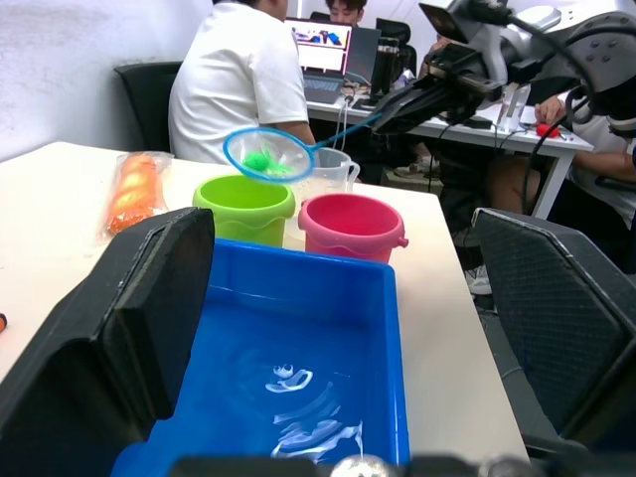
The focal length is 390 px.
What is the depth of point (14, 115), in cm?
70.8
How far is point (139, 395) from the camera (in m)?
0.065
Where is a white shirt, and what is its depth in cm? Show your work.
Position in the image: (239, 79)
Endpoints: (172, 90), (301, 73)
Span in the image = sqrt((301 - 172)**2 + (90 - 73)**2) = 130 px
Physical span ~ 32.9 cm
Distance from the camera = focal length * physical span / span in the image = 390 * 32.9 / 130 = 98.7 cm
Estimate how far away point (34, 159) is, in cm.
71.6
